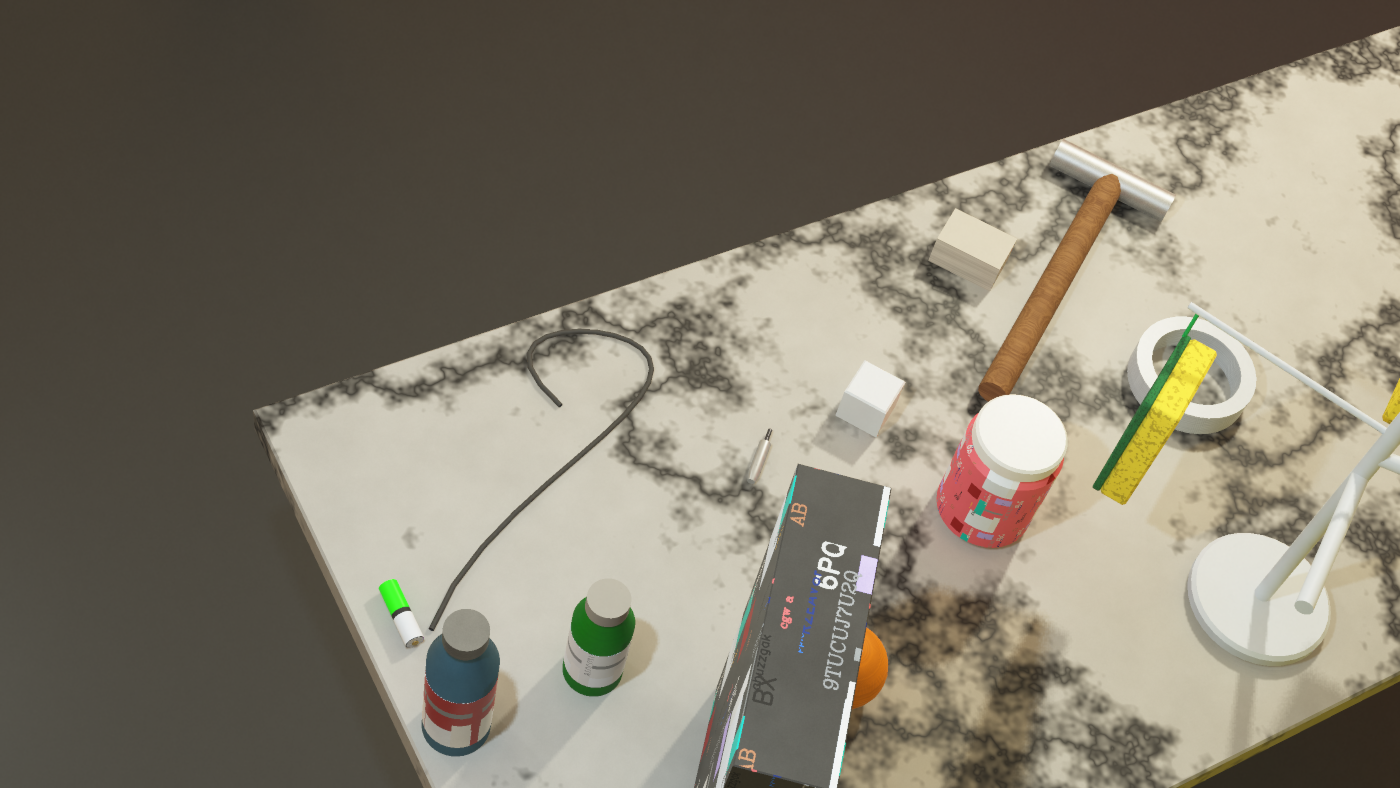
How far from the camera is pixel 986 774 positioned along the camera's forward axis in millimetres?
1377

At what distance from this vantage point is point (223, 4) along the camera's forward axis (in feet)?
8.34

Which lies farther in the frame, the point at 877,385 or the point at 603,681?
the point at 877,385

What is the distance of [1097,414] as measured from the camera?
5.155 feet

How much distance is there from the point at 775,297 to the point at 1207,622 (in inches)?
16.91

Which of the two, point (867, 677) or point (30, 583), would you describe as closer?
point (867, 677)

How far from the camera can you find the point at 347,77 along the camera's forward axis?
98.55 inches

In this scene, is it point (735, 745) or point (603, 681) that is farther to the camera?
point (603, 681)

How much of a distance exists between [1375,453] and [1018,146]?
53.57 inches

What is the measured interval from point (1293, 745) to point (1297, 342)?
0.69 m

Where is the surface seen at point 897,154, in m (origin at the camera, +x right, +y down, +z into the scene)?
(0.264, -0.320, 2.573)

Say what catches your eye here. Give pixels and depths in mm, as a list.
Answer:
- battery [401,613]: 1363 mm
- plug [759,458]: 1487 mm

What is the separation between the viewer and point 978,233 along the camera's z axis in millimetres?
1620

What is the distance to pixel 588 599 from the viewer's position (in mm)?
1285

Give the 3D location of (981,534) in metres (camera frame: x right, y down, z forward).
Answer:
(0.214, 0.107, 1.462)

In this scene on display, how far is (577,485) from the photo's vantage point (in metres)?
1.46

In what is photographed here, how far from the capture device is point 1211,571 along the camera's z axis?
148.5cm

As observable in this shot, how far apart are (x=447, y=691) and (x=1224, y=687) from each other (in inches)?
23.38
